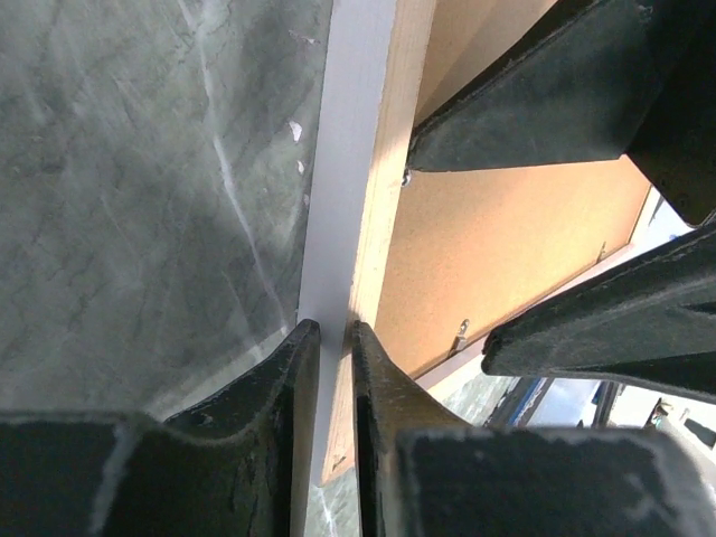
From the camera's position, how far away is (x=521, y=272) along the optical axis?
0.897 feet

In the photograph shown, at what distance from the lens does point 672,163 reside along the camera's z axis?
0.485 feet

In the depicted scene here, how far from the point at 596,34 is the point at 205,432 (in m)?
0.133

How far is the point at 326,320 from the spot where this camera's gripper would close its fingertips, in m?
0.004

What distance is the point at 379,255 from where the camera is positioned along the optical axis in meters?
0.143

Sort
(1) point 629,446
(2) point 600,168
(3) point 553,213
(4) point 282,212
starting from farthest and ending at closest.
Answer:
(2) point 600,168 → (3) point 553,213 → (4) point 282,212 → (1) point 629,446

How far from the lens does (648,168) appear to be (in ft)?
0.516

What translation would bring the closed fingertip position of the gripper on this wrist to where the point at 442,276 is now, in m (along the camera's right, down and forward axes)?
(0.042, -0.015, 0.053)

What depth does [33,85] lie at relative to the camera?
0.081 meters

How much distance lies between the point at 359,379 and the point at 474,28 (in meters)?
0.118

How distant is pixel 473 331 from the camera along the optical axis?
252mm

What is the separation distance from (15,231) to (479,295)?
0.197 meters

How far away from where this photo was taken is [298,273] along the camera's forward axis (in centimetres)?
15.0

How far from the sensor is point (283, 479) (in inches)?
3.05

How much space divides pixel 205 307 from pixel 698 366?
11.8cm

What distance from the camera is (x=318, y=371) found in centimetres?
14.1

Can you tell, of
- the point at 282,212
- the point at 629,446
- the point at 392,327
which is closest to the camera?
the point at 629,446

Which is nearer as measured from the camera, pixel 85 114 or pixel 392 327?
pixel 85 114

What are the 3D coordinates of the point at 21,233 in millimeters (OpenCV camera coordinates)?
(-62, -7, 88)

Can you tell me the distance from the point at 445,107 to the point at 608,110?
0.051 m

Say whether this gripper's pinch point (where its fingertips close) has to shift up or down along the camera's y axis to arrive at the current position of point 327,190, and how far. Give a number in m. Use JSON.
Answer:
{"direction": "up", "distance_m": 0.040}

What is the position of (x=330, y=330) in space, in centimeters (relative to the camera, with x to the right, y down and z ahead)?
(-0.8, 1.9, 14.9)

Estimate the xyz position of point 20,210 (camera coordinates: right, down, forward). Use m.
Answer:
(-0.061, -0.010, 0.087)

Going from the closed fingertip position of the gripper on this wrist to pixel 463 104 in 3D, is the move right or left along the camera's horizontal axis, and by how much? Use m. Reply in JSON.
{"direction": "right", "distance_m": 0.037}

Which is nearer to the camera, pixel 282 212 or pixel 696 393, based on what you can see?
pixel 696 393

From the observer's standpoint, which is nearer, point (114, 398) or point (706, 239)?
point (706, 239)

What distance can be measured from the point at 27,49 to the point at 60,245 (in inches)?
1.39
